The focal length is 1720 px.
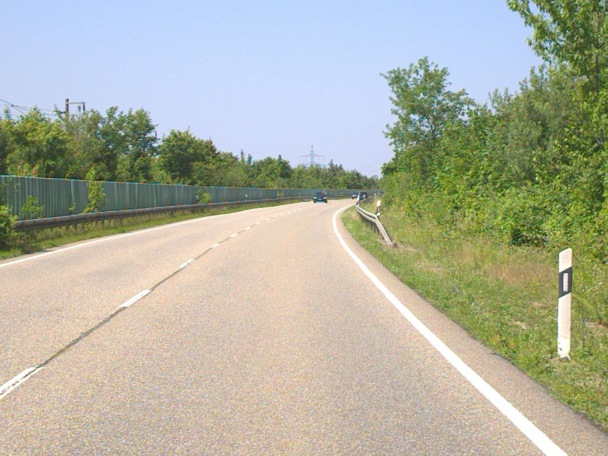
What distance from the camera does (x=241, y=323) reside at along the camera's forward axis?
20.0 m

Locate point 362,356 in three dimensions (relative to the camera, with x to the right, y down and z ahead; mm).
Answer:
(551, 1207, 16268)

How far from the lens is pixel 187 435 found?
35.8 feet

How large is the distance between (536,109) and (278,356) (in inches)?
1038

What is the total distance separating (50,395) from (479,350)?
5758 mm

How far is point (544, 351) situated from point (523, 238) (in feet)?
70.2

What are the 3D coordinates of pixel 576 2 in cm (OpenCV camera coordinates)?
(491, -403, 3095)

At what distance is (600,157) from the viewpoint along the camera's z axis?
31606mm

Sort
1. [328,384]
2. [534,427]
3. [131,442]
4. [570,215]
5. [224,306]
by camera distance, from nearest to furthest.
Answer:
[131,442] < [534,427] < [328,384] < [224,306] < [570,215]

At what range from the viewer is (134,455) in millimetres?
9960

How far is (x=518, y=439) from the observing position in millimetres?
10974

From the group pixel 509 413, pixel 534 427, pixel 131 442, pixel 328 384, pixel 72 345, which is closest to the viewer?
pixel 131 442

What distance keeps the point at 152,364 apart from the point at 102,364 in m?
0.46

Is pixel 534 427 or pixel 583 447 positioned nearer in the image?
pixel 583 447

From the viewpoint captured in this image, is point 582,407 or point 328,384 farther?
point 328,384

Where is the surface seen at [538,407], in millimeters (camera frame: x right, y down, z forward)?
(1722, 1310, 12651)

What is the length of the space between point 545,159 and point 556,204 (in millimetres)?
2044

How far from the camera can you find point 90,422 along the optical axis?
1135cm

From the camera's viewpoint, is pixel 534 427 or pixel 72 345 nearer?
pixel 534 427

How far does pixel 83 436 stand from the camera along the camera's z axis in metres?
10.6

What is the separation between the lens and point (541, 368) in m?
15.4

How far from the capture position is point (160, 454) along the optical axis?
395 inches

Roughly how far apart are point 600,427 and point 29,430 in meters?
3.83
